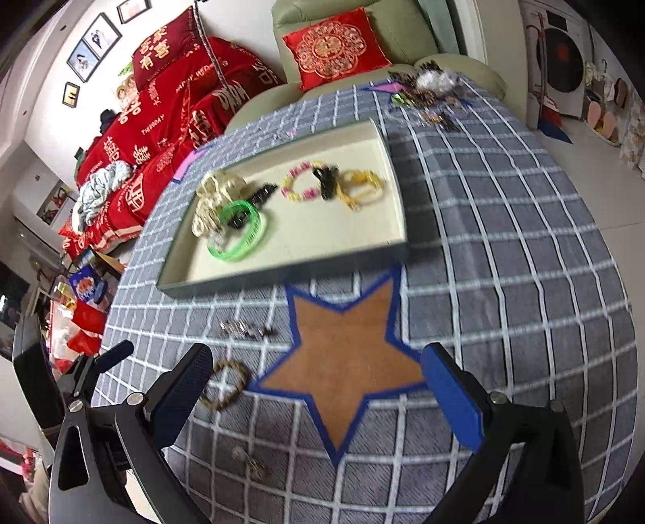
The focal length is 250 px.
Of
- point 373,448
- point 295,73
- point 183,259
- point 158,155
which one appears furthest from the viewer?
point 158,155

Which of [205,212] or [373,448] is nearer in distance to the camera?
[373,448]

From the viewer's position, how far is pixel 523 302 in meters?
0.140

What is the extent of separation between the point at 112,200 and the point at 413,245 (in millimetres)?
2096

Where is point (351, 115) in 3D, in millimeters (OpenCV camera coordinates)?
(61, -271, 355)

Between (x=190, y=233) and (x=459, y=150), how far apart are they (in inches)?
14.97

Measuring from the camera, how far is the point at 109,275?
0.695 metres

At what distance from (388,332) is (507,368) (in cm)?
9.7

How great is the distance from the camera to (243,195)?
1.102ft

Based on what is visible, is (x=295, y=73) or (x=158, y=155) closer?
(x=295, y=73)

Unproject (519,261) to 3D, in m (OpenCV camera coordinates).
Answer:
(0.169, -0.011, 0.155)

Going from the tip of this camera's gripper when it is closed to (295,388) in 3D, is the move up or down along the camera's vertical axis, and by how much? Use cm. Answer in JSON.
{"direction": "down", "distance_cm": 5.3}

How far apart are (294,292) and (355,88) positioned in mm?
474

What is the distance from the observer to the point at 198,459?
0.568ft

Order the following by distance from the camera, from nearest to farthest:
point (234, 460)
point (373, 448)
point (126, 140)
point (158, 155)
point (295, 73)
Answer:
1. point (373, 448)
2. point (234, 460)
3. point (295, 73)
4. point (158, 155)
5. point (126, 140)

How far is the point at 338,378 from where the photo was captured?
173mm

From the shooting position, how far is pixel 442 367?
0.082m

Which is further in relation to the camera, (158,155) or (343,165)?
(158,155)

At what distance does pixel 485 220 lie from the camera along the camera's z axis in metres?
0.183

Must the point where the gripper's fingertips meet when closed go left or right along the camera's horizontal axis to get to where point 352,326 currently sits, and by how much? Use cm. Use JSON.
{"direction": "right", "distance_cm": 2.7}

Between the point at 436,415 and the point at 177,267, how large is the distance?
334 mm

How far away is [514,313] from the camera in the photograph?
0.458ft

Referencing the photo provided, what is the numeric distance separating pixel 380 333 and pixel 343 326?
3.0cm

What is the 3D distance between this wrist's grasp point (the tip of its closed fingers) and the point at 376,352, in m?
0.064

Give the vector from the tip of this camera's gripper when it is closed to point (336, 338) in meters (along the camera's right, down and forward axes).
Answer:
(0.015, 0.013, 0.061)

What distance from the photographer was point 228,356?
218mm

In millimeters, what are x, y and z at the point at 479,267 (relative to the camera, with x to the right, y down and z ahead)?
(132, -7, 168)
